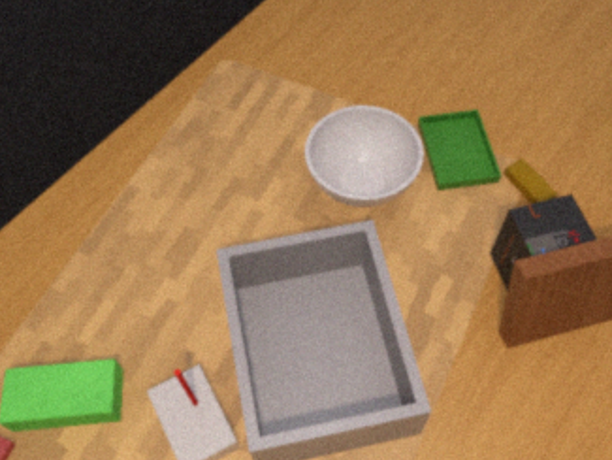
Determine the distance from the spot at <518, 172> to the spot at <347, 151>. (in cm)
14.8

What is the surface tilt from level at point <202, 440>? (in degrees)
0

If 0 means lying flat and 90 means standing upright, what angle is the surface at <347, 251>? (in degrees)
90

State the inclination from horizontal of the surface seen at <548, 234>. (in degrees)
0

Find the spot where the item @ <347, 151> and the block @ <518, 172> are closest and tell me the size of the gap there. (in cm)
8.1

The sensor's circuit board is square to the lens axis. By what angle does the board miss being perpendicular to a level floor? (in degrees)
58

